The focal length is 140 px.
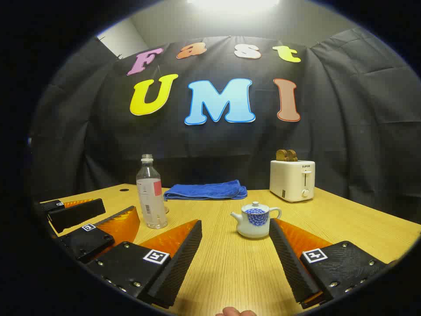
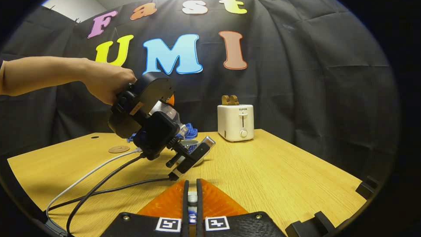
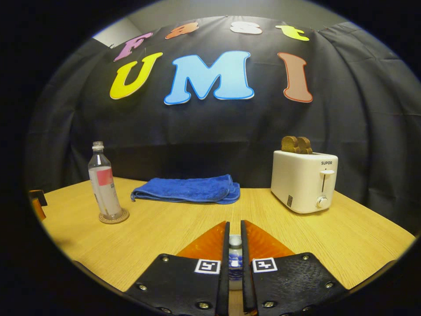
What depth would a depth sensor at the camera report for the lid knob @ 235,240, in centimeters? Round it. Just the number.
10
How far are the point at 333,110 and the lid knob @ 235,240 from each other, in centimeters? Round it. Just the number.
67
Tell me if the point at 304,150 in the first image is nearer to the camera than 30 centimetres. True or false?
False
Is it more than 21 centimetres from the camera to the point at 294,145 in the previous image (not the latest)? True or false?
True
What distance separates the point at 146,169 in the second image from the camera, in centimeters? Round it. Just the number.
32
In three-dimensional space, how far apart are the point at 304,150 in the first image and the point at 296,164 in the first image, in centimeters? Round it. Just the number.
31
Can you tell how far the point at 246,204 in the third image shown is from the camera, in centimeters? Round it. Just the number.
37
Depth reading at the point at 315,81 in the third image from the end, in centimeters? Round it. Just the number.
58
